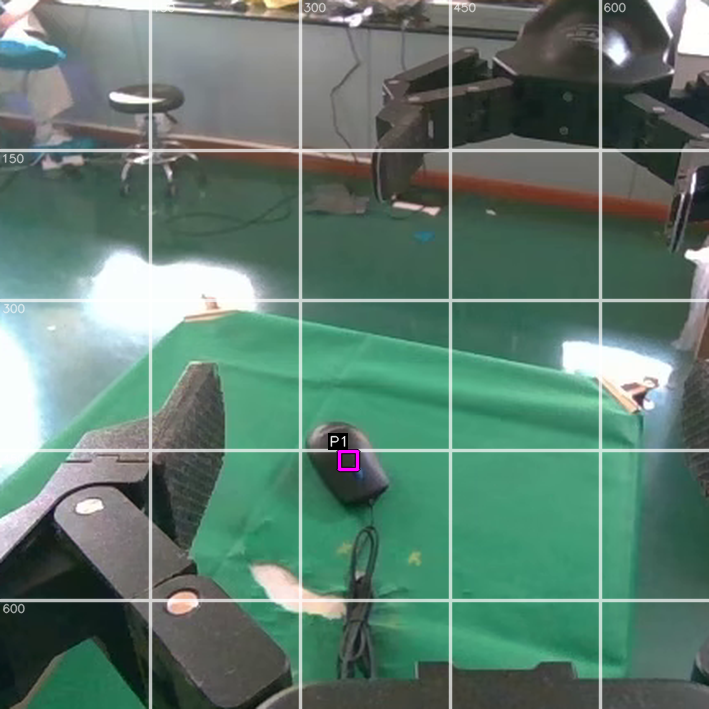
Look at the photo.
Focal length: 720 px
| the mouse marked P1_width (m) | 0.060 |
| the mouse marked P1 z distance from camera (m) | 0.701 |
